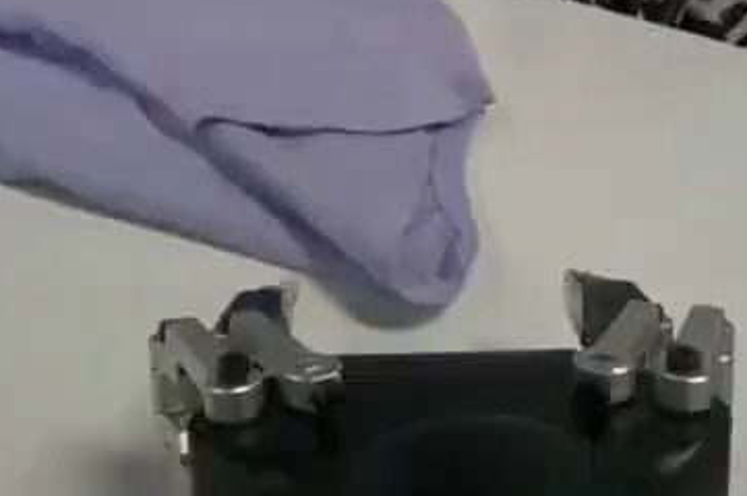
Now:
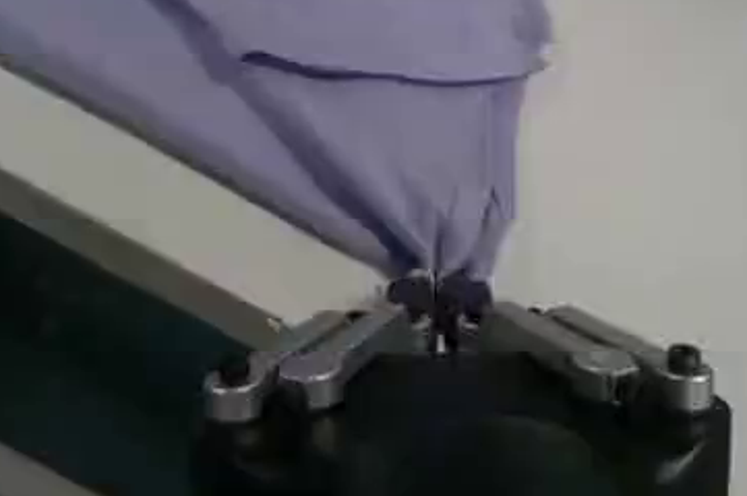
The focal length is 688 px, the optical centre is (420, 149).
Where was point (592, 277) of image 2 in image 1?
out of view
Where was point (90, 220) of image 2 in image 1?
out of view
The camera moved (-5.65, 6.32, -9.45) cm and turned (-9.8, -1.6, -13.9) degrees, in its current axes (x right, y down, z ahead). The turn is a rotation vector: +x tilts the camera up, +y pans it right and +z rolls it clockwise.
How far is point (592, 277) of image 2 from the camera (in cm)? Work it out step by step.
Match in image 1: out of view, so can't triangulate
Estimated depth ≈ 27.2 cm
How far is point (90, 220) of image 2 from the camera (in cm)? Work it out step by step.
Match in image 1: out of view, so can't triangulate
Estimated depth ≈ 20.5 cm
